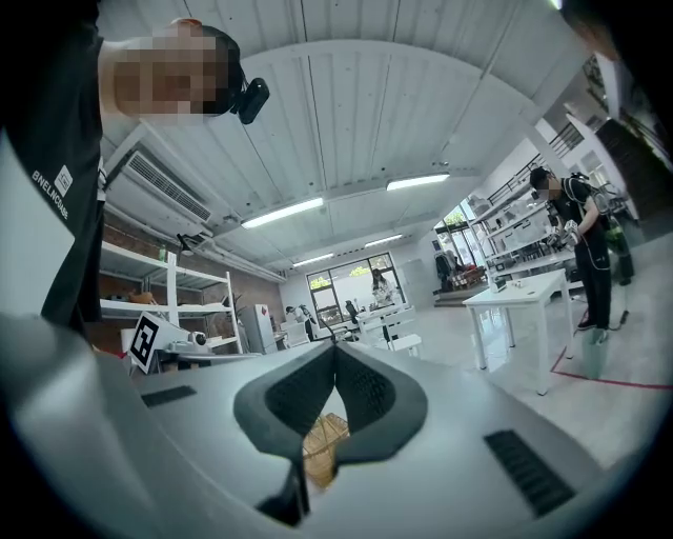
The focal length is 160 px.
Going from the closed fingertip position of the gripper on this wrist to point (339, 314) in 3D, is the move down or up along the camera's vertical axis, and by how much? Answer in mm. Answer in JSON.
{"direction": "down", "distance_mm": 1447}

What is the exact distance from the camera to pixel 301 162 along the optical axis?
1.778 meters

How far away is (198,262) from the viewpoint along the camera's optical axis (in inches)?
87.35

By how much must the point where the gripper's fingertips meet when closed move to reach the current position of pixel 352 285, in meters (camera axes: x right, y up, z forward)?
(0.459, -0.584, 4.718)

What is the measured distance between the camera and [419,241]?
5100 millimetres

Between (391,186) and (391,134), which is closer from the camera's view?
(391,134)

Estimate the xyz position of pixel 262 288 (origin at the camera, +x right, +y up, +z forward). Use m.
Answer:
(-2.260, -0.710, 4.421)

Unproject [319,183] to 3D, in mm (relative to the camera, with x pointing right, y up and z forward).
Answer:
(-288, 1236, 2233)

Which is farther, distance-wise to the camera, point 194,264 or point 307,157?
point 194,264

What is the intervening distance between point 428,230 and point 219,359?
549.8cm

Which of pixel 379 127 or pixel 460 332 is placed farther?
pixel 460 332

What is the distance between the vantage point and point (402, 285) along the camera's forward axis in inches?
189.52

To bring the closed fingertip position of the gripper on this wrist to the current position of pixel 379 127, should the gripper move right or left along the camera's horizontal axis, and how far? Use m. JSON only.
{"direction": "right", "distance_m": 0.494}

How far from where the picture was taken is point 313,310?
15.469 feet

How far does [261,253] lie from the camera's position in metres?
3.926

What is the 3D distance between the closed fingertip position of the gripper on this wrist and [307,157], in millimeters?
2171

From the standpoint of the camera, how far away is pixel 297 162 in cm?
176.2

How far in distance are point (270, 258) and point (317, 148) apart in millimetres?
3218

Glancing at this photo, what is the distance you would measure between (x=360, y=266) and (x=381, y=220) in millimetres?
1607

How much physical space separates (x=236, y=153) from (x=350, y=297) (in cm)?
435.1

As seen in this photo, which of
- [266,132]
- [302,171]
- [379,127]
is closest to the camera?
[266,132]

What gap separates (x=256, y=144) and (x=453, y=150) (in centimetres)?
291.9

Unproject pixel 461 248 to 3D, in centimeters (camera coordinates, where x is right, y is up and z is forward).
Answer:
(393.5, 51.8, 430.7)

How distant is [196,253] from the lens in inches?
85.41

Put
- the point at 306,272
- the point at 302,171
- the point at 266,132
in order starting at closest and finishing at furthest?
the point at 266,132 < the point at 302,171 < the point at 306,272

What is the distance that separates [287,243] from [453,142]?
3.820 metres

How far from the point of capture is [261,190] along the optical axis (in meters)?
2.000
